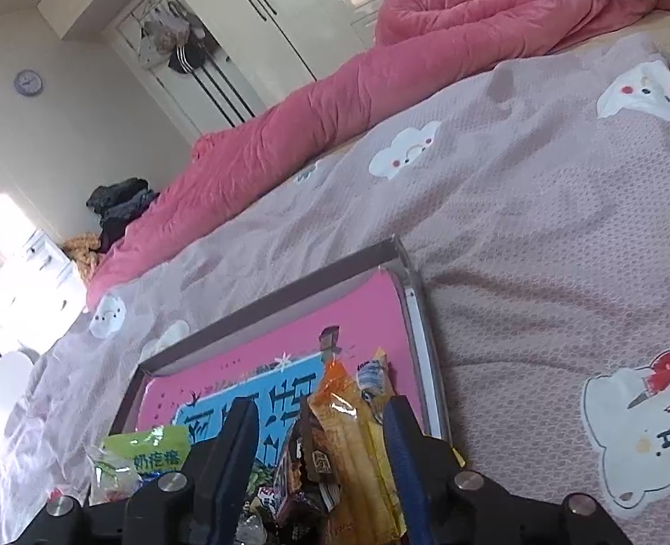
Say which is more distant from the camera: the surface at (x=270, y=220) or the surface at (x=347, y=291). The surface at (x=270, y=220)
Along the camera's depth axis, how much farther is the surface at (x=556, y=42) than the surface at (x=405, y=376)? 32.5 cm
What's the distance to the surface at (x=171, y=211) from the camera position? 78.3 cm
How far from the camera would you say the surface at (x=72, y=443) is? 37.6 cm
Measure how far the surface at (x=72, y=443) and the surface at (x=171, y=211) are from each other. 53.5 cm
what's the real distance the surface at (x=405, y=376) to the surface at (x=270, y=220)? 33.4 cm
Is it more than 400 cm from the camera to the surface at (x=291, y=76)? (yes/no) No
